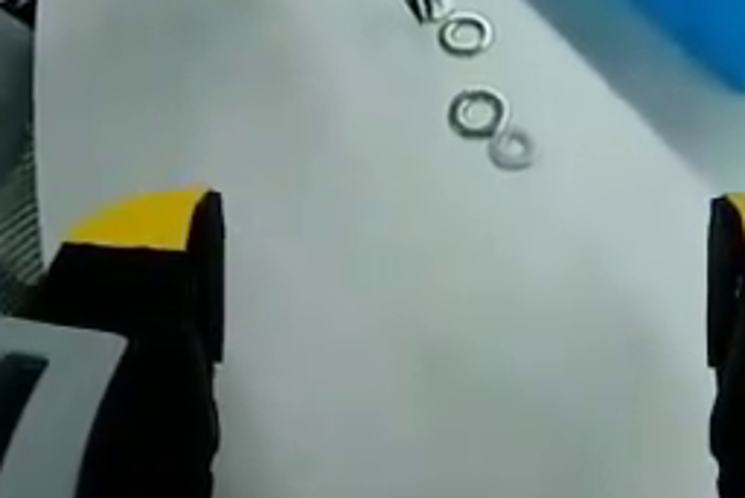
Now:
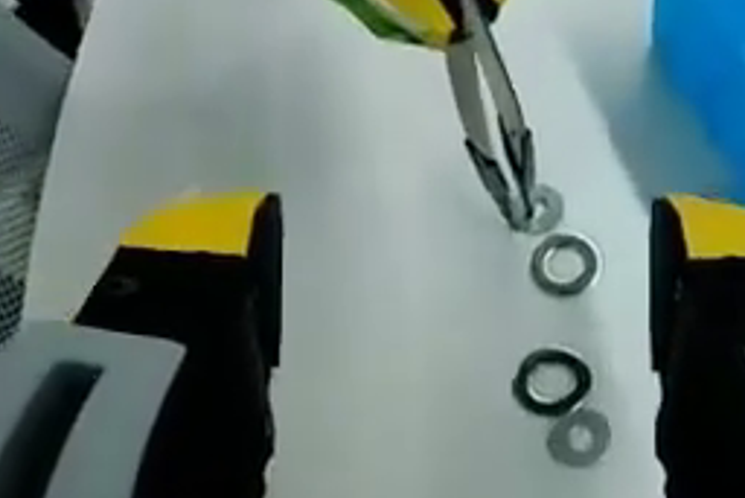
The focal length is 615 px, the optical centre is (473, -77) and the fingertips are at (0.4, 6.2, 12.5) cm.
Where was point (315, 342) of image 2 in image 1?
[271, 153]
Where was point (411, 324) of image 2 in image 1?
[358, 103]
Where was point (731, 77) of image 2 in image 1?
out of view
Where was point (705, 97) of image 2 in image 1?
out of view
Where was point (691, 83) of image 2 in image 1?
out of view
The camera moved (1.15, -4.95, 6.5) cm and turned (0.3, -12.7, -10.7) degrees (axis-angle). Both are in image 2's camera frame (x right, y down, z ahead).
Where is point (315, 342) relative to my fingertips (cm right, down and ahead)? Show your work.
Same point in image 1: (271, 153)
Lens distortion: too large to triangulate
Depth ≈ 13.6 cm
Right of the camera ≈ -4.3 cm
Down from the camera ≈ 11.5 cm
From the fingertips = (right, down, depth) - fingertips = (-4.3, 11.5, 13.6) - (0.4, 6.2, 12.5) = (-4.7, 5.3, 1.1) cm
Would closing now pinch that exact spot? no
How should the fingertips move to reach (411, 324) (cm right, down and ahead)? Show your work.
Same point in image 1: (358, 103)
Lens distortion: too large to triangulate
Depth ≈ 13.9 cm
Right of the camera ≈ -1.6 cm
Down from the camera ≈ 10.7 cm
From the fingertips = (right, down, depth) - fingertips = (-1.6, 10.7, 13.9) - (0.4, 6.2, 12.5) = (-2.0, 4.5, 1.4) cm
Would closing now pinch that exact spot? no
